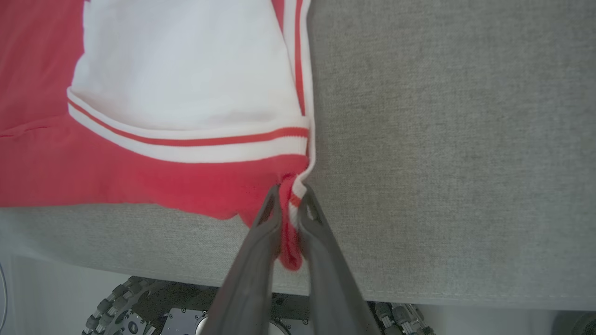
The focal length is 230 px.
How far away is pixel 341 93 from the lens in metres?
0.116

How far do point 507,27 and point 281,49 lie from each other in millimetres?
106

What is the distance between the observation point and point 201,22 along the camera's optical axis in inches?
4.91

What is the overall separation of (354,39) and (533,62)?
82mm

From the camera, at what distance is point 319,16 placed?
114mm

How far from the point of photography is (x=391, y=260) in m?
0.126

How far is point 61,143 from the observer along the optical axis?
0.503 feet

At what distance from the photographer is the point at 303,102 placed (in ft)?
0.389

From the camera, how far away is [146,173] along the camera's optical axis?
143mm

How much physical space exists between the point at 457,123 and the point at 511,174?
0.035m

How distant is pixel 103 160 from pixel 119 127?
0.033 metres

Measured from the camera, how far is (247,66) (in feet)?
0.399

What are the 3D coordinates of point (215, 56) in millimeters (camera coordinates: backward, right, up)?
(-125, -46, 71)

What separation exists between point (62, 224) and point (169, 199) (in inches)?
4.79

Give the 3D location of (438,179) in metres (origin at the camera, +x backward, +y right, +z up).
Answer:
(-0.112, 0.069, 0.002)

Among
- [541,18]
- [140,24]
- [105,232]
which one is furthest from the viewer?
[105,232]

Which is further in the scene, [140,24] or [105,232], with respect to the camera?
[105,232]

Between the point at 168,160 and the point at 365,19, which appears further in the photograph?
the point at 168,160

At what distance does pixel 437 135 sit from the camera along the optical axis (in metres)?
0.110

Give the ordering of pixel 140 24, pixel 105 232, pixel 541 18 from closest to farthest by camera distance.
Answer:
pixel 541 18, pixel 140 24, pixel 105 232

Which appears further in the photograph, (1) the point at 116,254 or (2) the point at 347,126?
(1) the point at 116,254

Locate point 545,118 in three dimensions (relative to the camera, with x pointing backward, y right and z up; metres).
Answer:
(-0.099, 0.113, 0.030)

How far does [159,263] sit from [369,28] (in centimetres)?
20.2
